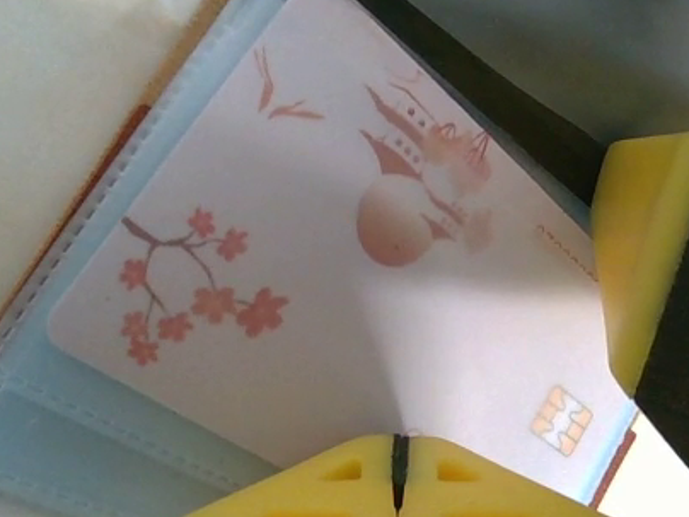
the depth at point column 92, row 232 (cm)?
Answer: 8.3 cm.
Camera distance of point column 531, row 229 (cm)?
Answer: 10.1 cm.
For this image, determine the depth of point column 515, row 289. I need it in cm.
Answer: 10.1 cm.
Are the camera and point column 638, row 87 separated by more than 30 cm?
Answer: No.
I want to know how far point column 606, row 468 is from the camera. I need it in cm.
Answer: 11.7 cm.
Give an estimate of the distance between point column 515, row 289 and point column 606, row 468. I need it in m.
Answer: 0.042 m.
